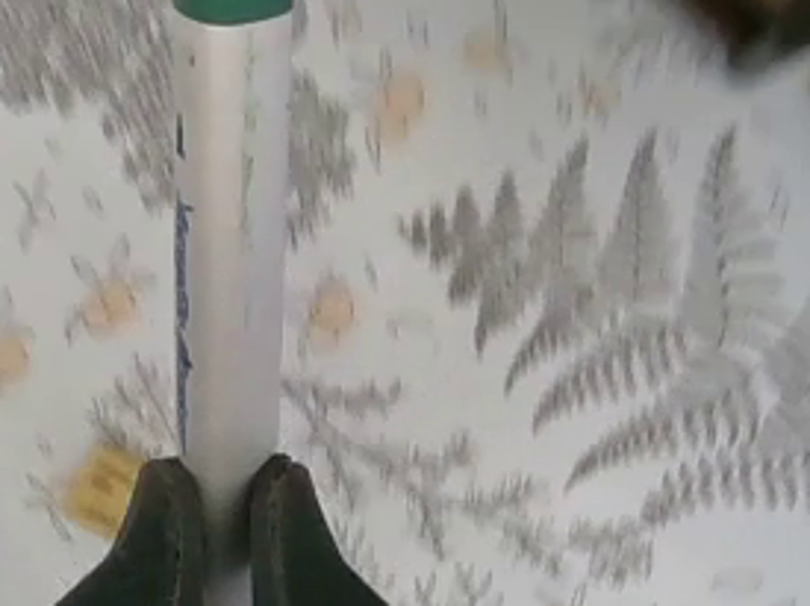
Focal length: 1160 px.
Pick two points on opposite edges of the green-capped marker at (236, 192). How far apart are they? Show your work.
Actual size ≈ 1.1 cm
Opposite edges: (182, 192), (285, 193)
Size in the image = √((285 − 182)² + (193 − 192)²) = 103 px
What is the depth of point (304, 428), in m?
0.319
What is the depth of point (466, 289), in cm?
31.1
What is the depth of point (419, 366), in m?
0.314
